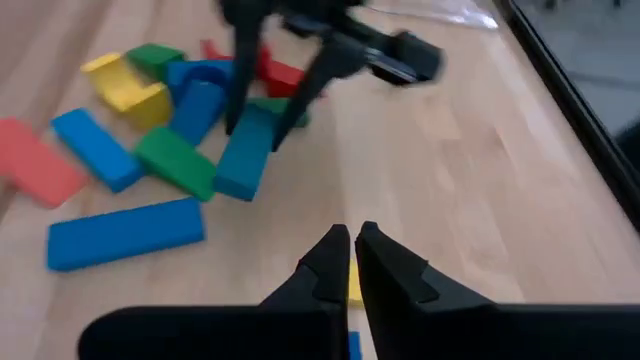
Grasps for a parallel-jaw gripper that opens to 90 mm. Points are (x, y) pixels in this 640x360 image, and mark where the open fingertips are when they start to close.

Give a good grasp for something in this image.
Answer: [[131, 202], [137, 274]]

